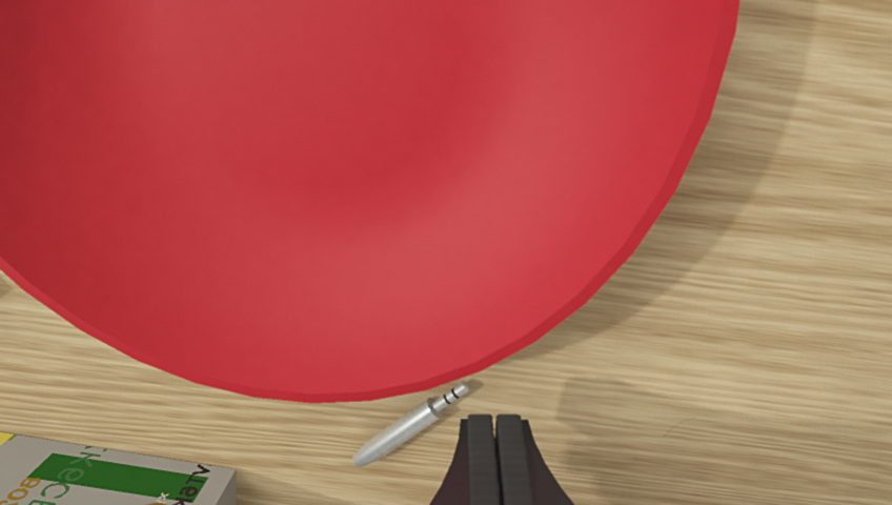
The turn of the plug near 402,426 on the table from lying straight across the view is 42°.
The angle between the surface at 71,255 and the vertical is 44°.
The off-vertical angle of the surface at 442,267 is 57°.
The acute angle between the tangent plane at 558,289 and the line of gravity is 34°.
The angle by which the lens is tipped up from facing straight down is 23°.
